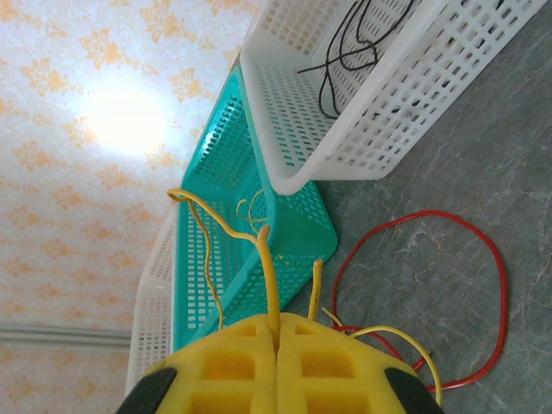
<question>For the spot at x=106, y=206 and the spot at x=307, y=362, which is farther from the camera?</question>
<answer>the spot at x=106, y=206</answer>
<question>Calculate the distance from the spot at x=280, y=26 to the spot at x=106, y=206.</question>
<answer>45.4 cm</answer>
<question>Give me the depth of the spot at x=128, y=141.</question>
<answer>57.0 cm</answer>
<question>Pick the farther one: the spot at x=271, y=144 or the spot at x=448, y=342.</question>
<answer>the spot at x=271, y=144</answer>
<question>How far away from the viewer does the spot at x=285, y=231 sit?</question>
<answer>29.5 cm</answer>
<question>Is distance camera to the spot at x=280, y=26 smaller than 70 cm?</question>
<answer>yes</answer>
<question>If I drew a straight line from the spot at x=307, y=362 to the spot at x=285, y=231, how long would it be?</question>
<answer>22.7 cm</answer>
